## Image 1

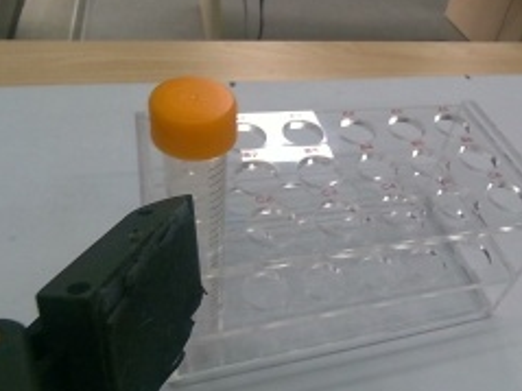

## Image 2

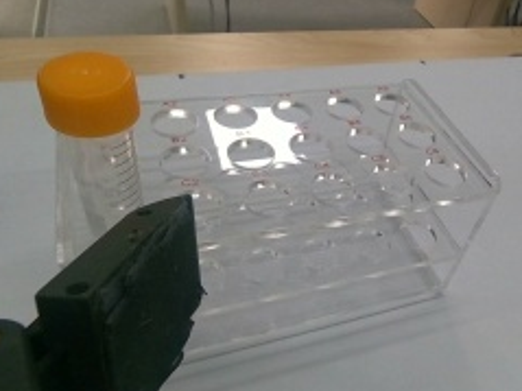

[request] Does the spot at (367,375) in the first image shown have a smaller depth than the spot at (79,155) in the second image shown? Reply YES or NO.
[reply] NO.
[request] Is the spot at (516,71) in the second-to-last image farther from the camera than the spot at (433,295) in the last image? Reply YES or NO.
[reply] YES.
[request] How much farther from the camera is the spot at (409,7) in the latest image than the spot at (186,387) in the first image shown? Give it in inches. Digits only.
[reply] 80.7
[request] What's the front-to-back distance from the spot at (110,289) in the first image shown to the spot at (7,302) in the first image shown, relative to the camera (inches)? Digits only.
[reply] 5.9
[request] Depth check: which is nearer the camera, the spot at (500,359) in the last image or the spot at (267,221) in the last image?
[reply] spot at (267,221) in the last image
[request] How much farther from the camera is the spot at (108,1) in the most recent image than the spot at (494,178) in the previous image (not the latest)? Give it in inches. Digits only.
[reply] 72.1
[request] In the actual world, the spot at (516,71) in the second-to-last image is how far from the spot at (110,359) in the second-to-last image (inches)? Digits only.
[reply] 19.4
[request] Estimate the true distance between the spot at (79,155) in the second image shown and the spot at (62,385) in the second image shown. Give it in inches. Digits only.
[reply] 2.7
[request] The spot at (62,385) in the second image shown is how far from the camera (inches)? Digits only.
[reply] 2.7
